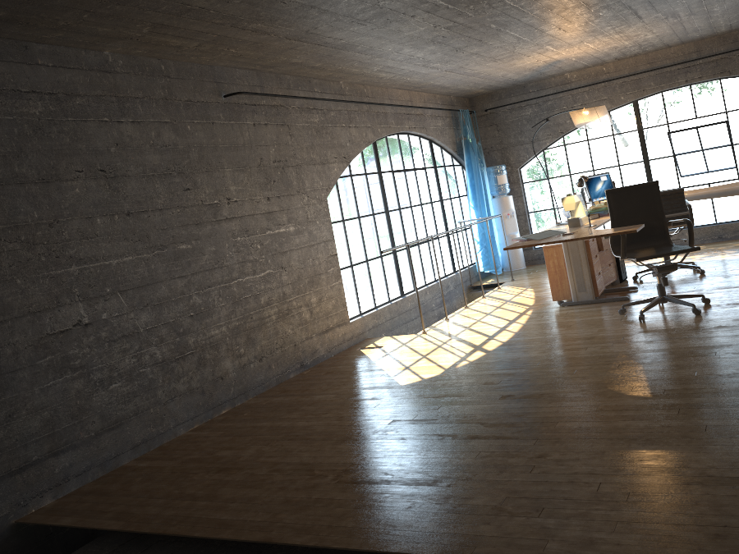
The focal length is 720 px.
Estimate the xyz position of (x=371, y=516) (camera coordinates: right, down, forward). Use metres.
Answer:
(0.01, 0.96, 3.02)

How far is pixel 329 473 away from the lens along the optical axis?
3583mm

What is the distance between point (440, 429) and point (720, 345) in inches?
75.3

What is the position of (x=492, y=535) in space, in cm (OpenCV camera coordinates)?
(43, 91, 268)

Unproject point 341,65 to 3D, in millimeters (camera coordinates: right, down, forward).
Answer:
(-252, -1882, 6298)

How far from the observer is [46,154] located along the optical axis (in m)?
4.07

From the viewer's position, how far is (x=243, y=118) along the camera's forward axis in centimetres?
568

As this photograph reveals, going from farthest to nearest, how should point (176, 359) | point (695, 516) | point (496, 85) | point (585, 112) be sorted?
point (496, 85)
point (585, 112)
point (176, 359)
point (695, 516)

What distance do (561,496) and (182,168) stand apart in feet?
11.1

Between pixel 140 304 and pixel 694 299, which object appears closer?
pixel 140 304

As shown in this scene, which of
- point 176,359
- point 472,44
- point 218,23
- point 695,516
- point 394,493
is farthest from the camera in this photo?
point 472,44

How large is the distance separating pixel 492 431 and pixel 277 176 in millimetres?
3097

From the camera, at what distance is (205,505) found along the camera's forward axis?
3472mm

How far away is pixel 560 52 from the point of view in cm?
781

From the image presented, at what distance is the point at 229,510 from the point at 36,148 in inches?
88.8

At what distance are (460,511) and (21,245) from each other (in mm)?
2661

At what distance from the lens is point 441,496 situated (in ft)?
10.1

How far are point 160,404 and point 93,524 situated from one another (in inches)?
47.7

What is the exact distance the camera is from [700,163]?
20.6 m

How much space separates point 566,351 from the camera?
16.7ft

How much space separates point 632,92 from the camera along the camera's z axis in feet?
30.4

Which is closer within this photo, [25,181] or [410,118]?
[25,181]

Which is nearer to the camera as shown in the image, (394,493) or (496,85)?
(394,493)
